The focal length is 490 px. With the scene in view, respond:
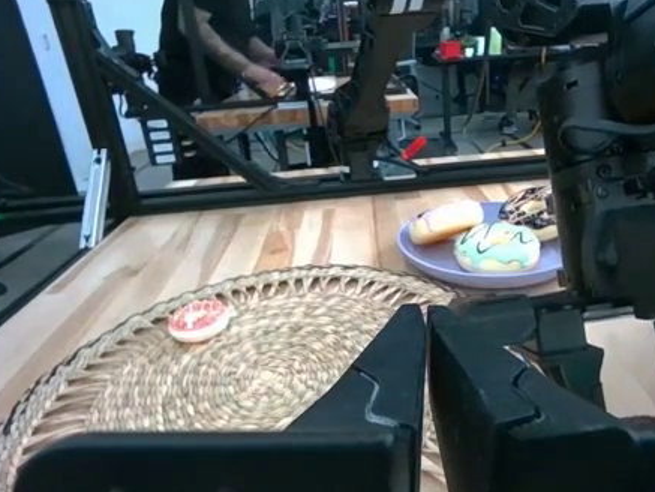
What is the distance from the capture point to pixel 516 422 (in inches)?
2.26

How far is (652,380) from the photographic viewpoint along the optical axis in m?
0.307

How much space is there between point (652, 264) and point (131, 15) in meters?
2.756

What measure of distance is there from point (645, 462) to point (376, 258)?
1.671 ft

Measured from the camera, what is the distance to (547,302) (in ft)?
0.735

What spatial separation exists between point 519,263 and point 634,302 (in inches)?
9.74

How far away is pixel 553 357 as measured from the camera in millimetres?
215

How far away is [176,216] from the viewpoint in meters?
0.766

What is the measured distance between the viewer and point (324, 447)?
0.115ft

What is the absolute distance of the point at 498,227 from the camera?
1.585ft

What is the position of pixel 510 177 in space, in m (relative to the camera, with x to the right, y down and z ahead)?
(0.285, -0.106, 0.733)

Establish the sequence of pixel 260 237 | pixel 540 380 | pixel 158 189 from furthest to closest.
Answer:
pixel 158 189, pixel 260 237, pixel 540 380

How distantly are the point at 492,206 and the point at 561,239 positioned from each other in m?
0.379

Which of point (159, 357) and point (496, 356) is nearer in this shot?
point (496, 356)

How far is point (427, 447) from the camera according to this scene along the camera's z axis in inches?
11.20

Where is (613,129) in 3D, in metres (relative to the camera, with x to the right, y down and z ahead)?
(0.129, -0.053, 0.206)

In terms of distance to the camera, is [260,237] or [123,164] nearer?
[260,237]
